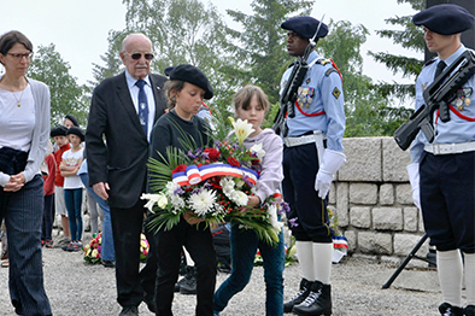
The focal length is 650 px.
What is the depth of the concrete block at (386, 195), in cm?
766.0
